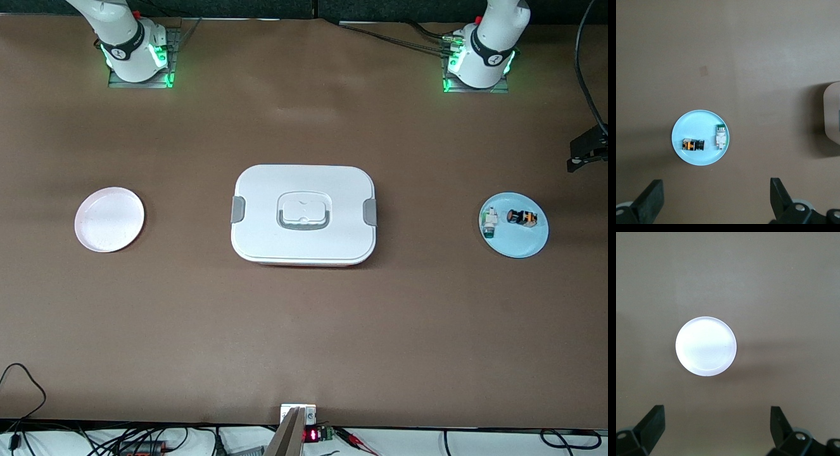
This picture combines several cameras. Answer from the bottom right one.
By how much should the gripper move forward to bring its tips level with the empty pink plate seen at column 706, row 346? 0.404 meters
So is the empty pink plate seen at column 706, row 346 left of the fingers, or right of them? Left
